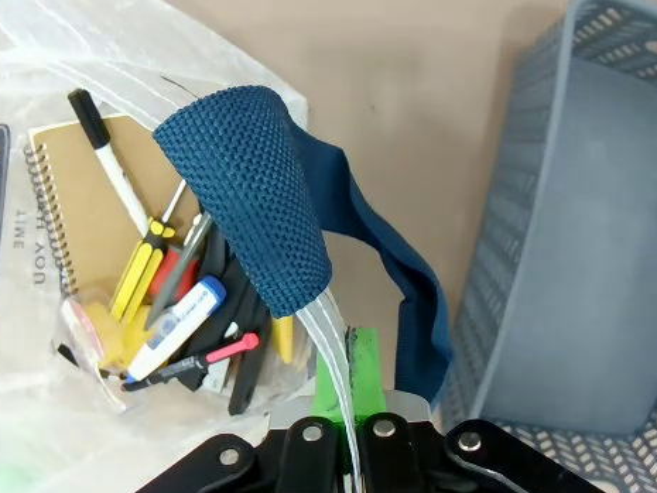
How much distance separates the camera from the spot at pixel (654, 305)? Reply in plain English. The camera is 317 mm from the spot at pixel (654, 305).
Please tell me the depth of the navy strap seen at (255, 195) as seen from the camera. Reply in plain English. About 99 mm.
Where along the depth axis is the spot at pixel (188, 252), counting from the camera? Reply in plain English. The spot at pixel (188, 252) sits about 248 mm away.
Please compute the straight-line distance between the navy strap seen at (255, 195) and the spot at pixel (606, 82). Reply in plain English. approx 294 mm
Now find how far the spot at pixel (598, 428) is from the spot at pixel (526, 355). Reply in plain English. It's about 93 mm.
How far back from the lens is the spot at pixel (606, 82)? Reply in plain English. Its depth is about 294 mm.
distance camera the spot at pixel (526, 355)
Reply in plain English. Approximately 330 mm.
